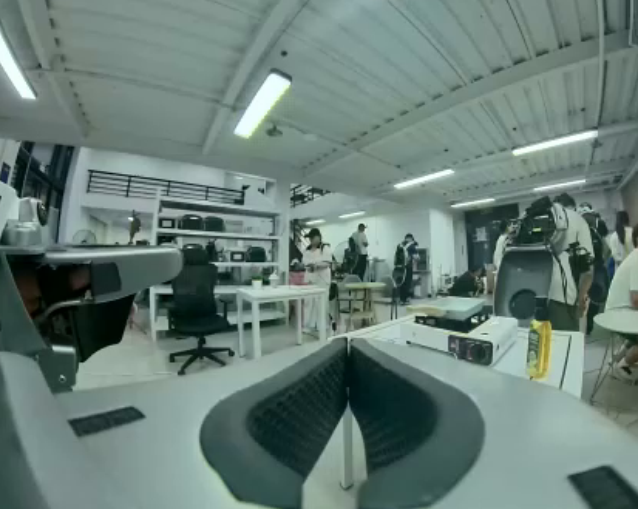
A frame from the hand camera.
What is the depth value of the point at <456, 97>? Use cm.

Depth: 202.8 cm.

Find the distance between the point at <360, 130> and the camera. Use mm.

Approximately 3218 mm.

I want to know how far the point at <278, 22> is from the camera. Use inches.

The point at <278, 22> sits about 49.3 in away.

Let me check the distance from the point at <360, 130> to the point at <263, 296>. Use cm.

It comes to 275.4 cm.

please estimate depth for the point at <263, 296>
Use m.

Looks like 2.309 m.

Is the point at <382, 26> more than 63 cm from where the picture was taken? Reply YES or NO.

YES

